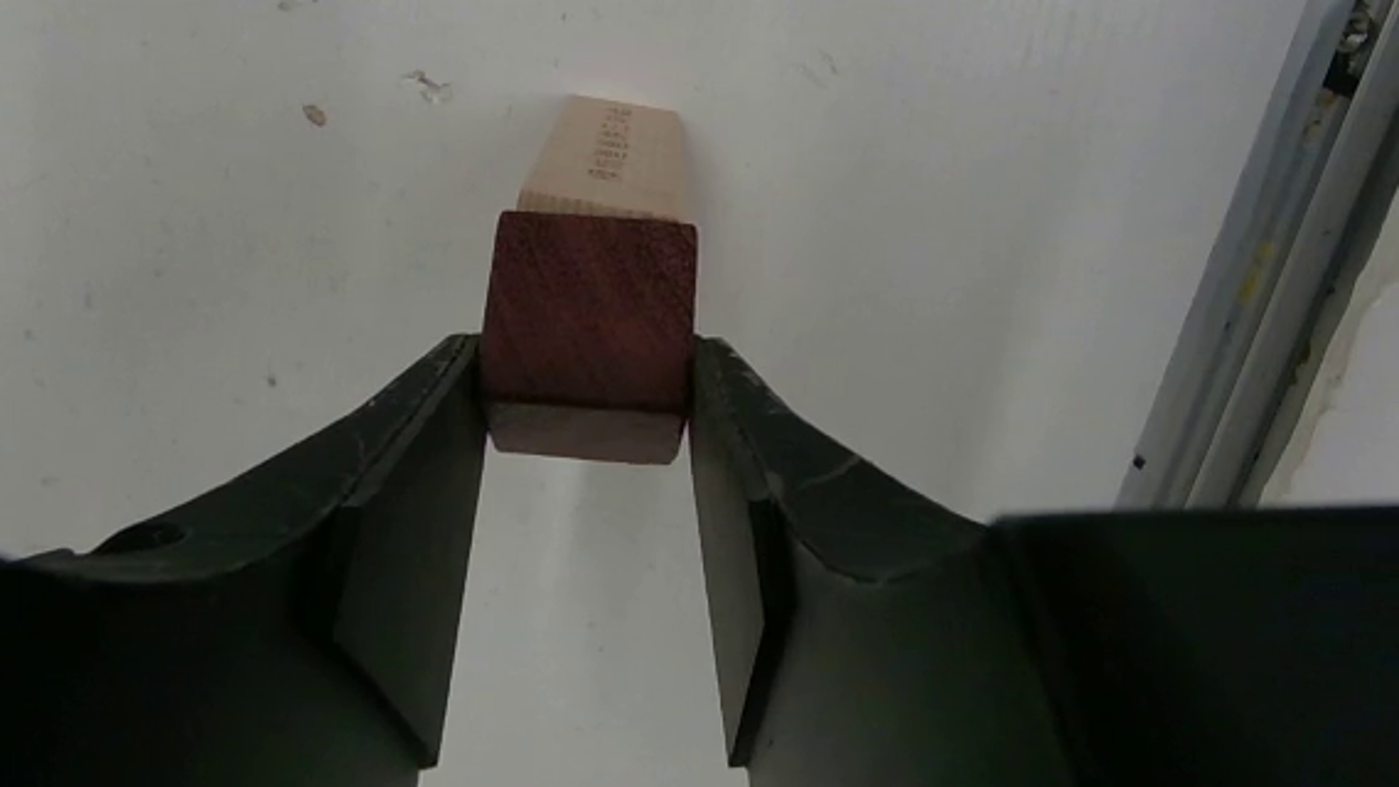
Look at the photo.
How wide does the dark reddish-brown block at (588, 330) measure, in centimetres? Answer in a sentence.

From the image, the width of the dark reddish-brown block at (588, 330) is estimated at 3.0 cm.

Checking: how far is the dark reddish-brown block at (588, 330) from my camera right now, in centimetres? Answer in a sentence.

The z-distance from the camera to the dark reddish-brown block at (588, 330) is 13.8 cm.

